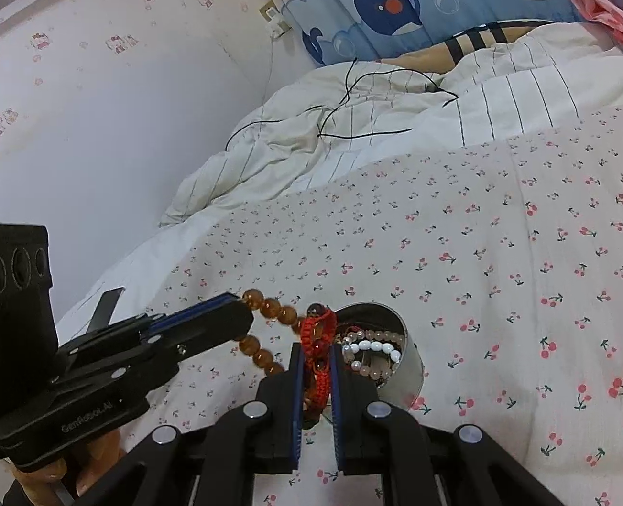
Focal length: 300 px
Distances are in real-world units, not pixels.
Query: Calculate the distance from the point at (434, 257) to the point at (374, 255). Reply in plain English.
Result: Just about 7.5 centimeters.
Query: between the point at (247, 425) and the point at (109, 221) which is further from camera
Reply in plain English.
Result: The more distant is the point at (109, 221).
Query: Is the point at (114, 148) further away from the camera than the point at (374, 255)? True or false?
Result: True.
Query: how far between the point at (109, 221) and the point at (530, 429)
Reply in plain English.
Result: It's about 93.2 centimeters.
Query: distance camera the point at (434, 257)
Reply in plain English.
Result: I'd say 29.1 centimeters.
Query: The point at (530, 429) and the point at (541, 312): which of them is farther from the lens? Reply in plain English.
Result: The point at (541, 312) lies farther out.
Query: If you stretched a string from the point at (114, 148) straight to the point at (541, 312), how long would it be? Reply in plain English.
Result: approx 100.8 centimeters
